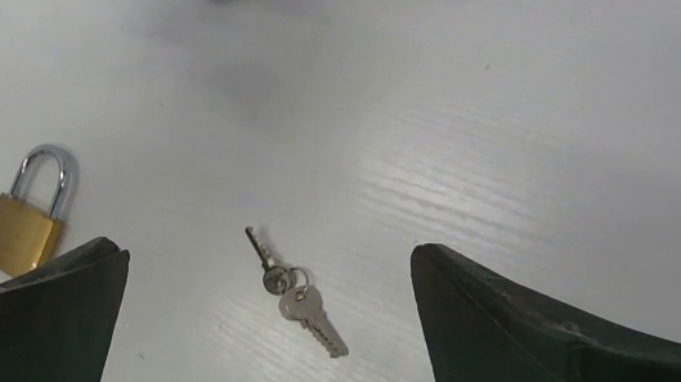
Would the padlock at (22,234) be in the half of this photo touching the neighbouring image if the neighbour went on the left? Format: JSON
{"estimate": "yes"}
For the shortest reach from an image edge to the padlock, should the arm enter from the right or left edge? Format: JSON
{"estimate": "left"}
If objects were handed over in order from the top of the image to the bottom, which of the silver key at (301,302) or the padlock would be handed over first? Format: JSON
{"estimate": "the padlock"}
